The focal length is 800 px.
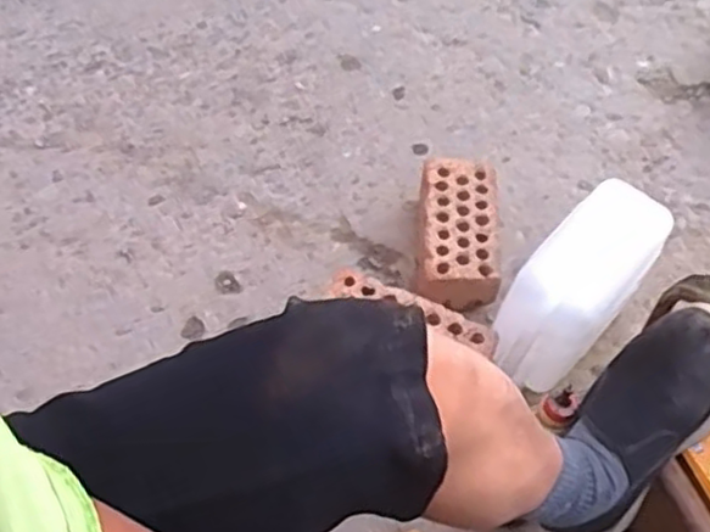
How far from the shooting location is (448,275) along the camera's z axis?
3.666ft

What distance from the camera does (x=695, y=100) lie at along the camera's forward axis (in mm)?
1568

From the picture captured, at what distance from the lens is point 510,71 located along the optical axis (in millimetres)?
1565

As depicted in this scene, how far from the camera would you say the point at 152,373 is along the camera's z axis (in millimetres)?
441

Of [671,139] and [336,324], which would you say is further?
[671,139]

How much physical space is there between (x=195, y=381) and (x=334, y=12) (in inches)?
52.46

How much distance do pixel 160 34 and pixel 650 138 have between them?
928 mm

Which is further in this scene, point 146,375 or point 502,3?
point 502,3

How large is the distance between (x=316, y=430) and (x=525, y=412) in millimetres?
230

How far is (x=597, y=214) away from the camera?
1056mm

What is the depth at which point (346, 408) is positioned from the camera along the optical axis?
0.38 m

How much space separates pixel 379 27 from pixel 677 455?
1.11 meters

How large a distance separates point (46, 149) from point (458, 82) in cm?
74.1

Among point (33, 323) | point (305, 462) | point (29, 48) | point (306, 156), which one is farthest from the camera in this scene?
point (29, 48)

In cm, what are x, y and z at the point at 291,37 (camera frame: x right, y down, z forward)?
(-12.1, -43.5, 157.1)

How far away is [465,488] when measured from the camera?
0.50 metres

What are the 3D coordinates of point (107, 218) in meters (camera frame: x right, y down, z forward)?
(-0.382, -0.072, 1.249)

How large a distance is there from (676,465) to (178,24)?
1.23 m

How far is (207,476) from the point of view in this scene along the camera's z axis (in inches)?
15.08

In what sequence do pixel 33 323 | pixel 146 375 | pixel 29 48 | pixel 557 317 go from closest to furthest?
pixel 146 375
pixel 557 317
pixel 33 323
pixel 29 48

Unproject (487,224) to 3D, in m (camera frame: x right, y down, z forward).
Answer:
(0.194, -0.059, 1.184)

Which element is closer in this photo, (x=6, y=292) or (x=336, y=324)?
(x=336, y=324)

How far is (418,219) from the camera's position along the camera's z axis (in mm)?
1257
